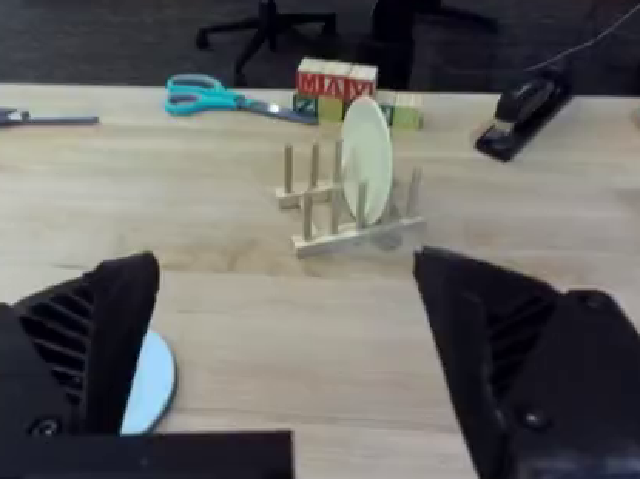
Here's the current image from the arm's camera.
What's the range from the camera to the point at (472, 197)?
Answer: Somewhere near 58.4 cm.
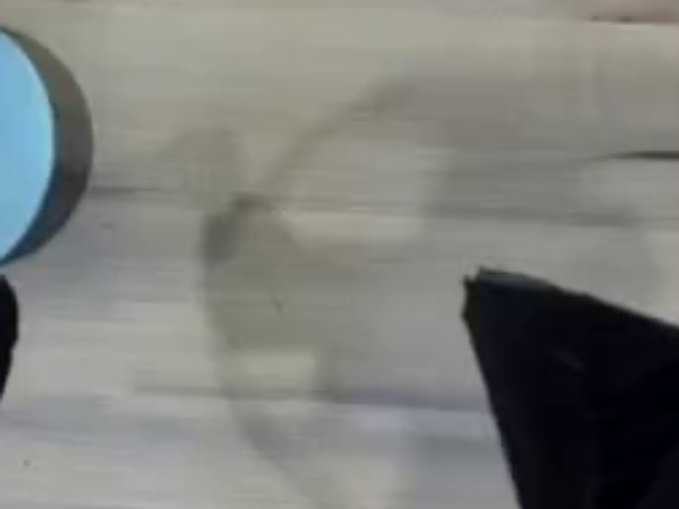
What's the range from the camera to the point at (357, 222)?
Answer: Somewhere near 45.2 cm.
